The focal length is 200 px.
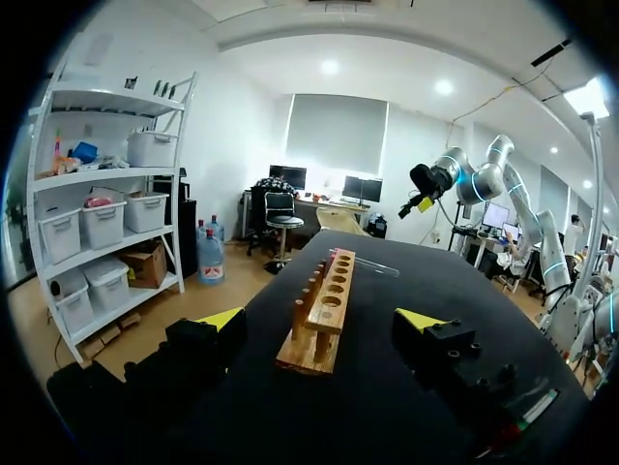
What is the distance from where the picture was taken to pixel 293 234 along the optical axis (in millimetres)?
2938

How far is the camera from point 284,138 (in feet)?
9.844

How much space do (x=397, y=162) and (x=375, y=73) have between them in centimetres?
134.4

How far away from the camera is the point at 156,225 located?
1.054 metres

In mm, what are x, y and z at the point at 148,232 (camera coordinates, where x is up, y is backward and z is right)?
(24, -982, -1110)

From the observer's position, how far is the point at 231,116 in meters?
2.073

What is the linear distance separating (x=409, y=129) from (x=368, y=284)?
297.5 cm

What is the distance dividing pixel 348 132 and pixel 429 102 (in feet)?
4.374

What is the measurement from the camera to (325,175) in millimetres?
2985

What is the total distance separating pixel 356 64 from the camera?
1.703 meters

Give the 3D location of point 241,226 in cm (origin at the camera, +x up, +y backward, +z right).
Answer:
(16.1, -296.5, -119.2)

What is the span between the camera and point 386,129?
103.39 inches

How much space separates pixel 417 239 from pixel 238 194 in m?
2.784

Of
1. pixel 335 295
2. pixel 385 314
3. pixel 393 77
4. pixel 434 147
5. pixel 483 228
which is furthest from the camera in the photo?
pixel 434 147

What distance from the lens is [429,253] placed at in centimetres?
79.7

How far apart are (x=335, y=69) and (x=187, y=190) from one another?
7.181 ft

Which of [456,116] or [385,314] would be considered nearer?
[385,314]

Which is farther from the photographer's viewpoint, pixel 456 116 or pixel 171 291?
pixel 456 116

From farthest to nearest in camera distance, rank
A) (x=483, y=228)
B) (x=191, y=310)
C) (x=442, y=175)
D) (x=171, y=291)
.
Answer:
(x=483, y=228), (x=171, y=291), (x=191, y=310), (x=442, y=175)

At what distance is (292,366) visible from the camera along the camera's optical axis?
0.660 ft

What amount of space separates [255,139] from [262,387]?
3.134 meters

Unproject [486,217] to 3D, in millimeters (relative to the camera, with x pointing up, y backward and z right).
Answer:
(263, -2084, 2297)

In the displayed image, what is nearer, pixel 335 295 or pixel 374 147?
pixel 335 295
